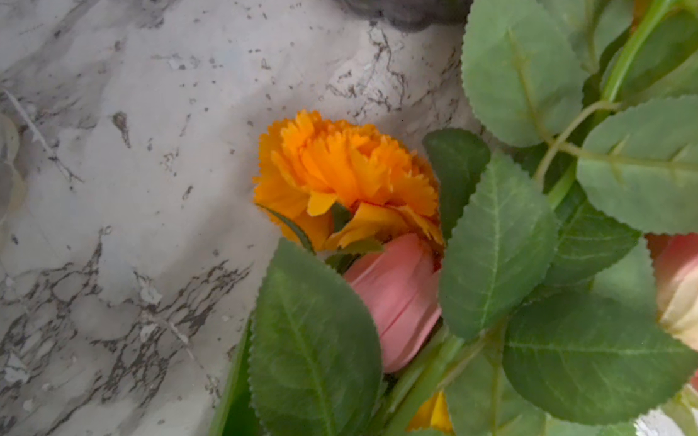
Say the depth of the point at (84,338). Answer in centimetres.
18.4 cm
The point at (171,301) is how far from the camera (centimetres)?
18.1 cm
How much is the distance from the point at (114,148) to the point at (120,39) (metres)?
0.042 m
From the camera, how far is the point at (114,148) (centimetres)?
19.0 cm
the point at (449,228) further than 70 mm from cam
yes
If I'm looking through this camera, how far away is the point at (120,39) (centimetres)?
19.4 cm
